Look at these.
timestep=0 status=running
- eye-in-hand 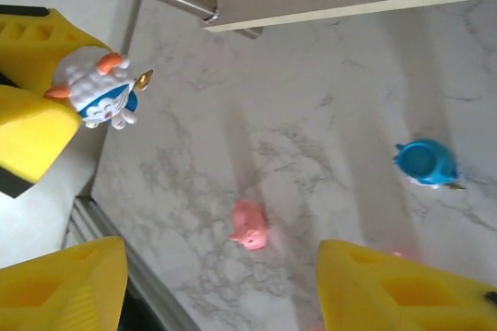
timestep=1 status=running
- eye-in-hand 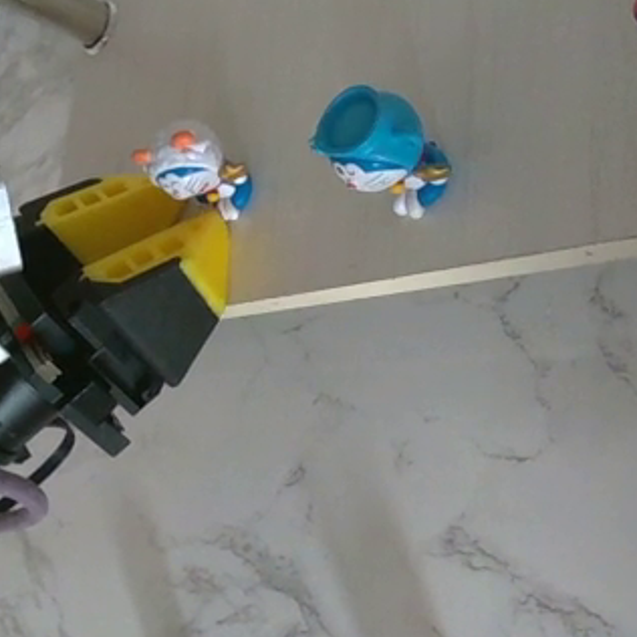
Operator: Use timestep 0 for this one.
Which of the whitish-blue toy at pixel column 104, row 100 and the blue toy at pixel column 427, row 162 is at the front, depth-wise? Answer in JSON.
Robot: {"result": "whitish-blue toy"}
